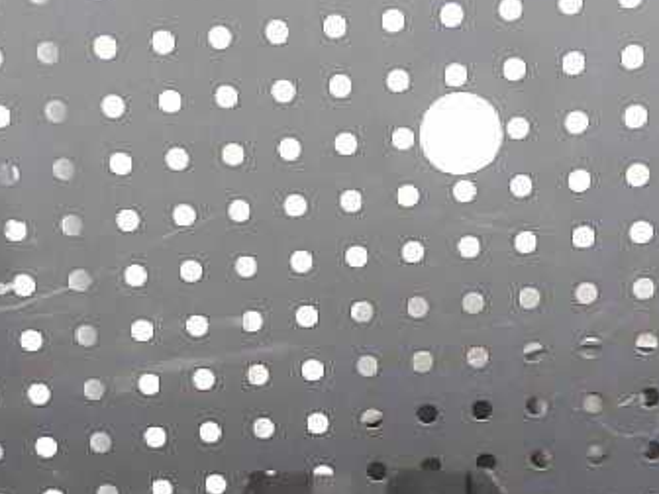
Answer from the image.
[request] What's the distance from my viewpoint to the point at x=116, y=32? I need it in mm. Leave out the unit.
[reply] 279
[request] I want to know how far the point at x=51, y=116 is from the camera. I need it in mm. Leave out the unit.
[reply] 282
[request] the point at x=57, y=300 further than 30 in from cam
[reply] No
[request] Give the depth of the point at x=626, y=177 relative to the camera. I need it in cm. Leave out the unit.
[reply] 27.4
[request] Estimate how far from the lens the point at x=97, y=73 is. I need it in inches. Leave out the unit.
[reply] 11.0
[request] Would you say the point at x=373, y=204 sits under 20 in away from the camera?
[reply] Yes
